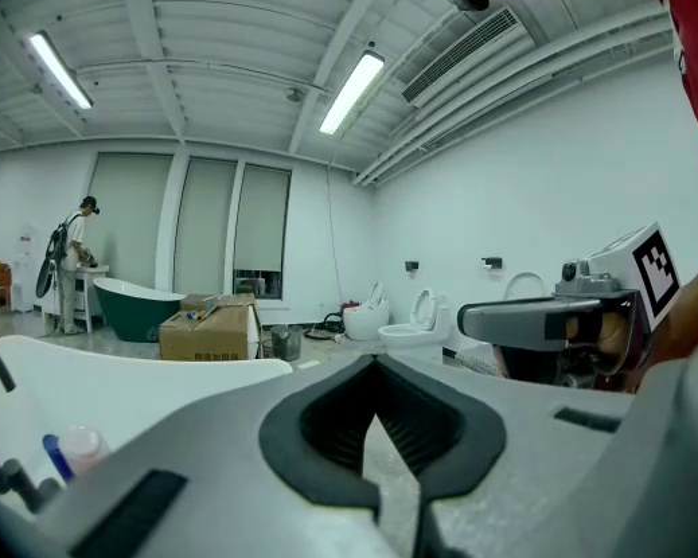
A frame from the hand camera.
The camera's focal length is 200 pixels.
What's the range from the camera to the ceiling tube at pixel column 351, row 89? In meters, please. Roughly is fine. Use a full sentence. The distance between the camera and the ceiling tube at pixel column 351, row 89 comes out to 1.4 m.
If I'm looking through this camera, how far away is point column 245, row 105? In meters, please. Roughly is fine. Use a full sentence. The depth at point column 245, row 105 is 1.9 m.
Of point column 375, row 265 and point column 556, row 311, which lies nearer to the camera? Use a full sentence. Of point column 375, row 265 and point column 556, row 311, the camera is closer to point column 556, row 311.
